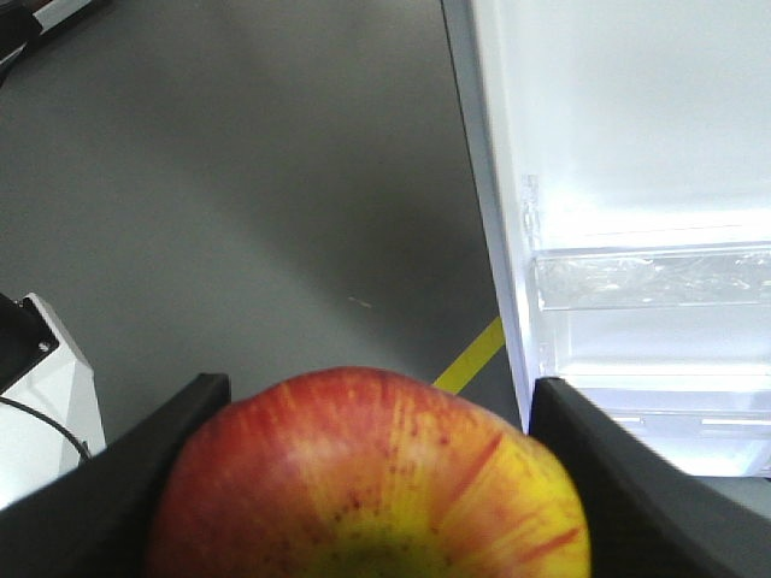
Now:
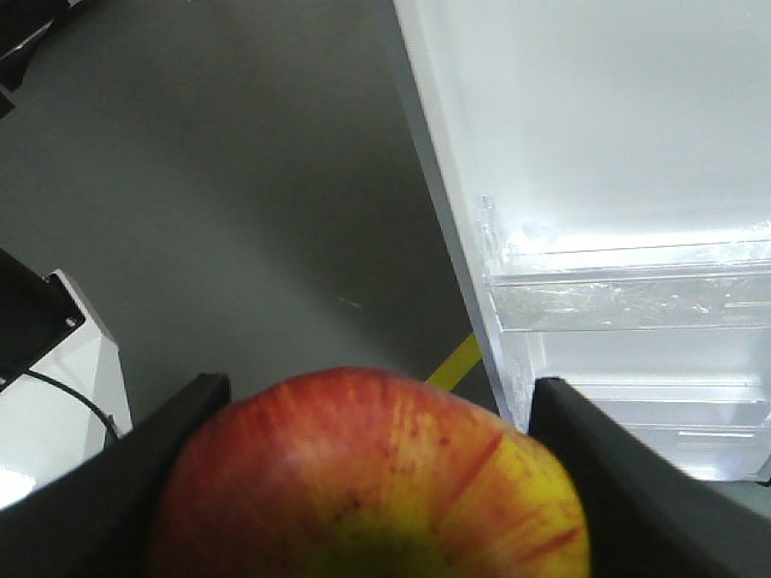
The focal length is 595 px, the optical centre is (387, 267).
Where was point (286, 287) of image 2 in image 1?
[293, 288]
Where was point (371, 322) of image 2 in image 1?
[380, 322]
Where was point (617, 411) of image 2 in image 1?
[638, 401]
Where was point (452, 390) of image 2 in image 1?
[460, 390]
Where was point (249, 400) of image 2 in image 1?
on the gripper
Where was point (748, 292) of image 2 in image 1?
out of view
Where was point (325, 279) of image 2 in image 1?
[333, 281]
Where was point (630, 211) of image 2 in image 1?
[670, 191]
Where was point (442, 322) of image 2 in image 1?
[452, 322]
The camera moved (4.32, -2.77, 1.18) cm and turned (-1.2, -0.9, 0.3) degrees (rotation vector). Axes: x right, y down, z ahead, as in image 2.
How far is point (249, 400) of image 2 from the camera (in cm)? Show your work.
In image 1: it moves with the camera, so can't triangulate
Depth by eye ≈ 9.4 cm
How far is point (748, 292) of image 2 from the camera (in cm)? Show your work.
In image 1: out of view, so can't triangulate
Depth by eye ≈ 40.2 cm
